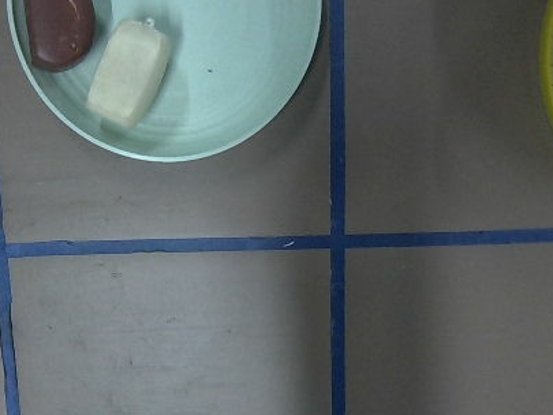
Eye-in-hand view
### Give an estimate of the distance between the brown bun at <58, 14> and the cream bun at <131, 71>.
5.5 centimeters

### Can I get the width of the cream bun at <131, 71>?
3.9 centimeters

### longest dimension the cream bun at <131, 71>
7.1 centimeters

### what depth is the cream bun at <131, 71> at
39.6 centimeters

